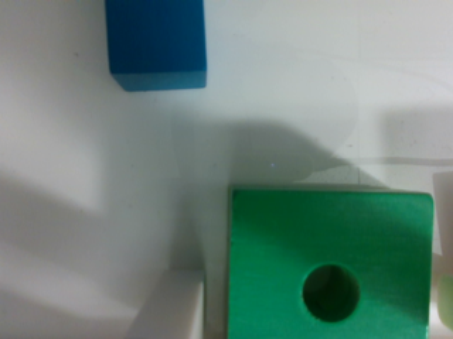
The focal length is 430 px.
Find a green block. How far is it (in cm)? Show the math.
Location: (283, 247)
Endpoints: (230, 262), (431, 265)
Apparent size = √((431 − 230)² + (265 − 262)²) = 201 px
Physical size ≈ 5.9 cm
Distance = focal length × physical size / apparent size = 430 × 5.9 / 201 = 12.6 cm
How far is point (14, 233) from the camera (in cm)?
15.5
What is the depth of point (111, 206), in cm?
15.6
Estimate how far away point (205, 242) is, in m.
0.158
